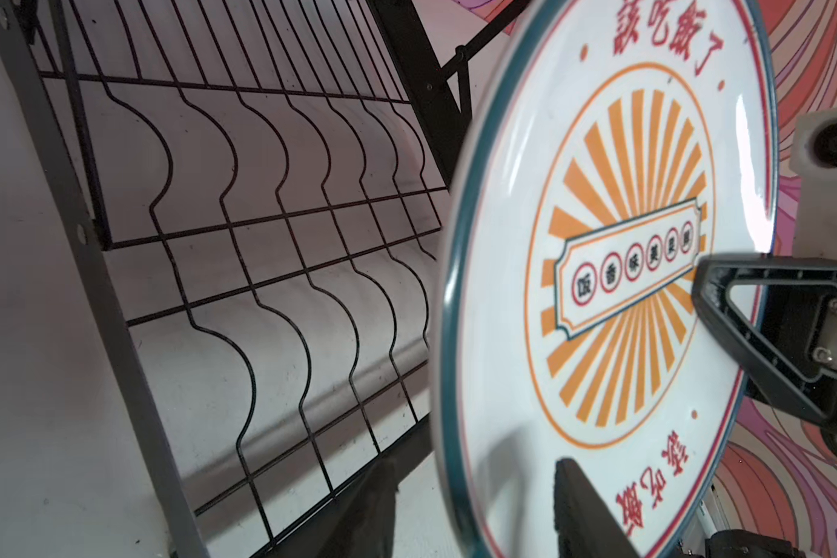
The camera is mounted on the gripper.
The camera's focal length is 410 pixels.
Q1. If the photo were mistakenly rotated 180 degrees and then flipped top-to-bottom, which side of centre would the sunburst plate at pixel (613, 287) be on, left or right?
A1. left

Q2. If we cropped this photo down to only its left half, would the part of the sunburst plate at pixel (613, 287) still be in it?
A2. no

